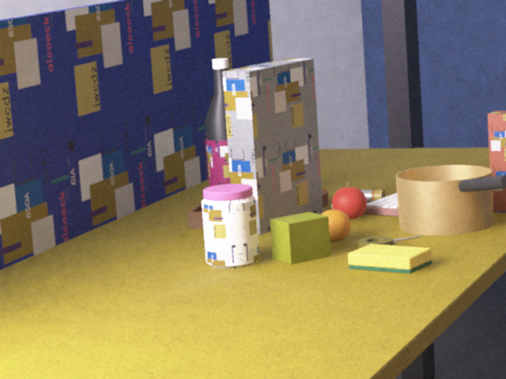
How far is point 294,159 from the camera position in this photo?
2903 millimetres

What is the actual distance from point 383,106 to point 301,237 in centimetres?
402.8

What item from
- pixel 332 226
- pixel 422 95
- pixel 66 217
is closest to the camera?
pixel 332 226

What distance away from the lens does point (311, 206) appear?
116.42 inches

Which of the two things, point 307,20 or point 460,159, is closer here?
point 460,159

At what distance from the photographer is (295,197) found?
2.91 meters

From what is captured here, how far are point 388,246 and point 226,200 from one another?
0.892ft

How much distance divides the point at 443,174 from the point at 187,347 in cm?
89.3

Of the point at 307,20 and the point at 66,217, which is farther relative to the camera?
the point at 307,20

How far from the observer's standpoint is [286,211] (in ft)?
9.48

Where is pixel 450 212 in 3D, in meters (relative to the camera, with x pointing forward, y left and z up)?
(2.707, -0.339, -0.040)

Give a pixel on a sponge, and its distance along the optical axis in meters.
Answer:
(390,258), 2.465 meters

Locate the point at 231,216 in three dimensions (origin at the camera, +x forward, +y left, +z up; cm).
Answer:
(255.2, 3.5, -4.4)

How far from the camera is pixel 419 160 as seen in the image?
352.3 cm

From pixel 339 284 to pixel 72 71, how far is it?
77.4cm

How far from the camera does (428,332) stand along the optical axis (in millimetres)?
2147

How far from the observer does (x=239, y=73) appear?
2.79 m

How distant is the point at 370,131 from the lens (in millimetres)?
6644
